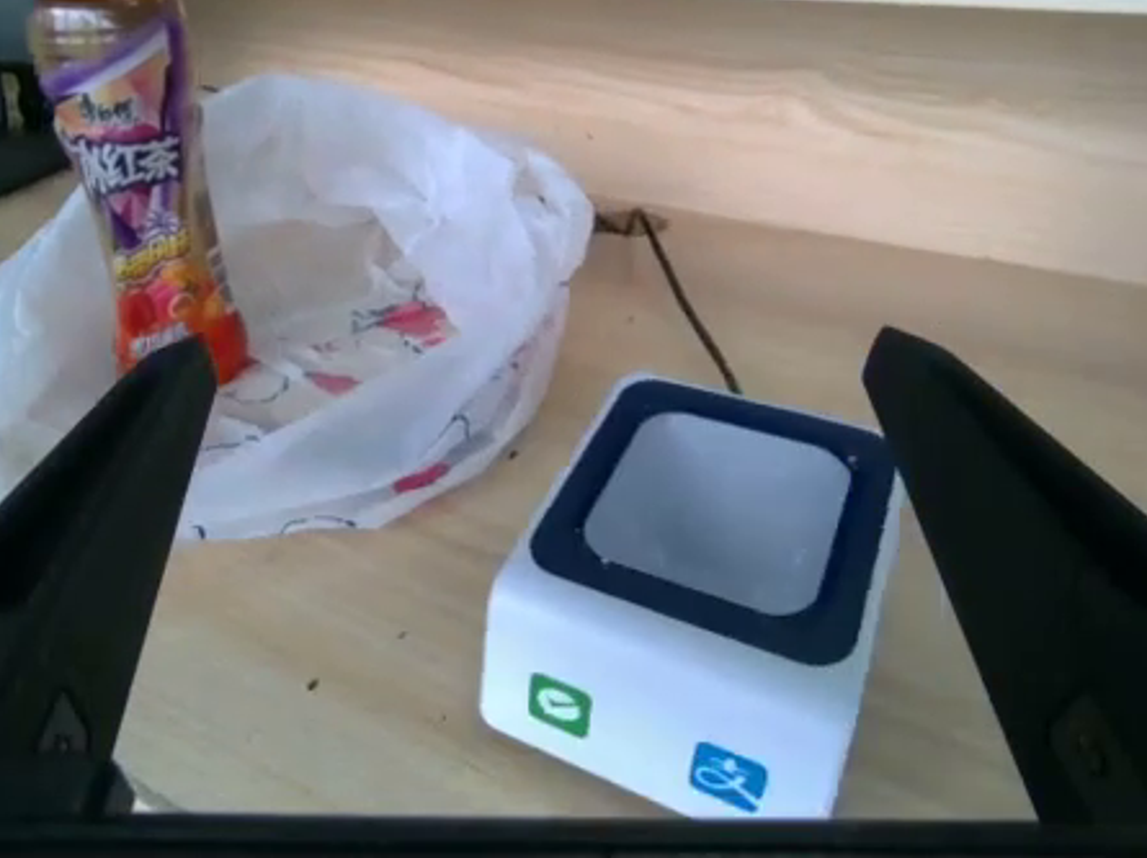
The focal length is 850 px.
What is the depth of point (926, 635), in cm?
28.4
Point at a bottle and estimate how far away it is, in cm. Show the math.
Location: (106, 21)
Opposite edges: (75, 169), (199, 145)
Size in the image = sqrt((199 - 75)**2 + (169 - 145)**2) = 126 px
Actual size ~ 5.2 cm
Depth = focal length * actual size / size in the image = 850 * 5.2 / 126 = 35.1 cm
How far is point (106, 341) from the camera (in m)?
0.43
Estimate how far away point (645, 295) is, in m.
0.49
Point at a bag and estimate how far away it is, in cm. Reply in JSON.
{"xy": [403, 228], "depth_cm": 50.5}
